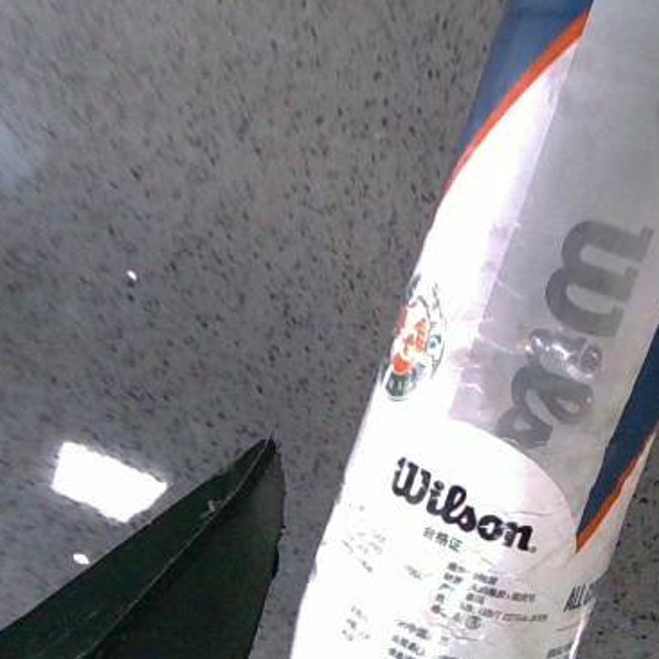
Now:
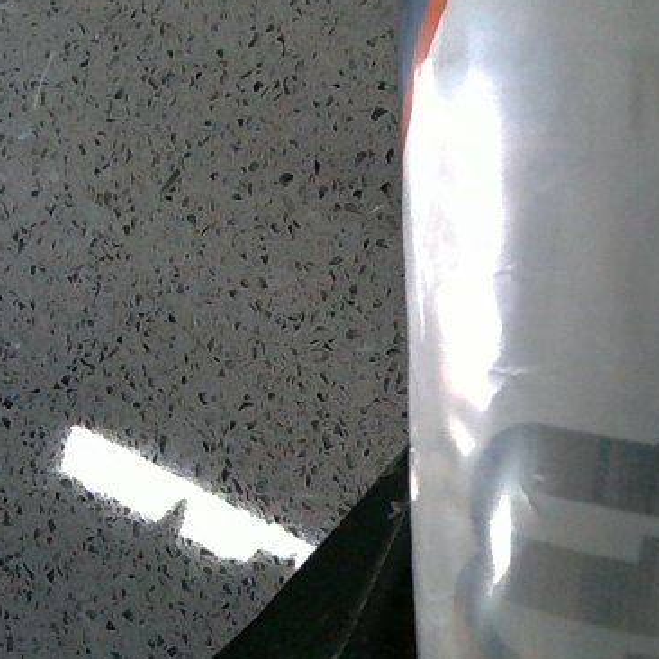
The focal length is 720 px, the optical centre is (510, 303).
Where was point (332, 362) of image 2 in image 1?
[352, 231]
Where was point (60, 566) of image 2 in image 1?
[171, 388]
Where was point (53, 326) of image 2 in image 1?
[162, 228]
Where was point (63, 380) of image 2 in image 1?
[171, 263]
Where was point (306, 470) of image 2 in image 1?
[338, 301]
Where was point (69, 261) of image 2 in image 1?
[172, 185]
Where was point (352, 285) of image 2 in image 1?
[363, 182]
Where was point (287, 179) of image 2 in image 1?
[319, 120]
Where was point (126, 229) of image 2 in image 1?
[212, 160]
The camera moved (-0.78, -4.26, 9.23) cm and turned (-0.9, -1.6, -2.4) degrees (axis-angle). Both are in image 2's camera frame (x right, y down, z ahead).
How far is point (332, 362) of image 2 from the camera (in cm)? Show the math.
Same point in image 1: (352, 231)
Lens distortion: small
Without the rotation = (352, 231) rotated by (0.9, 1.6, 2.4) degrees = (376, 214)
Parallax in y = 214 − 362 = -148 px
Pixels from centre = 214 − 303 = -89 px
Depth = (focal length × move down − pixels from centre × move ahead) / parallax = (720 × (-4.26) − (-89) × 9.23) / (-148) = (-3067.2 − (-821.47)) / (-148) = -2245.73 / (-148) = 15.2 cm
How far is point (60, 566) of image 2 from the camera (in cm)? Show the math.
Same point in image 1: (171, 388)
Lens distortion: small
Without the rotation = (171, 388) rotated by (0.9, 1.6, 2.4) degrees = (193, 362)
Parallax in y = 362 − 566 = -204 px
Pixels from centre = 362 − 303 = 59 px
Depth = (focal length × move down − pixels from centre × move ahead) / parallax = (720 × (-4.26) − 59 × 9.23) / (-204) = (-3067.2 − 544.57) / (-204) = -3611.77 / (-204) = 17.7 cm
